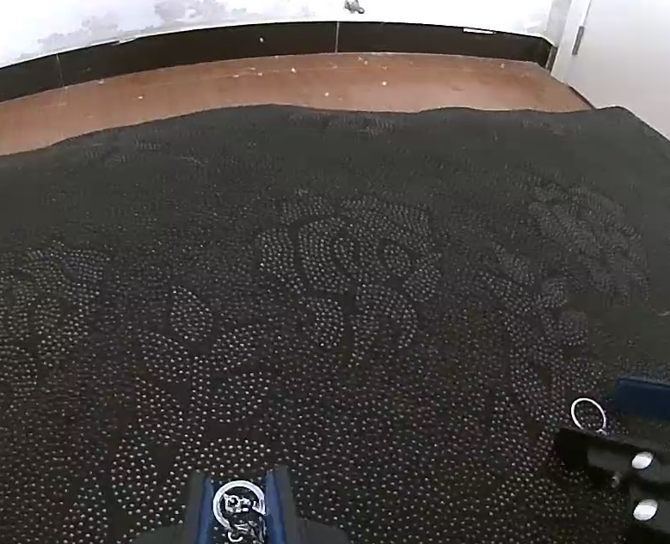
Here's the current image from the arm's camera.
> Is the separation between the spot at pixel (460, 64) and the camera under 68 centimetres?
No.
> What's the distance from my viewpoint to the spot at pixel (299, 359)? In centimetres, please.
20.9
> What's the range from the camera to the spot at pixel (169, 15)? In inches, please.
50.0
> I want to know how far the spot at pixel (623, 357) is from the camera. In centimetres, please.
23.7
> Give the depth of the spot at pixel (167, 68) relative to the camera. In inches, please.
53.8
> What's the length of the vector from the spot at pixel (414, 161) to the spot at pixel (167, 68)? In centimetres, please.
126.8
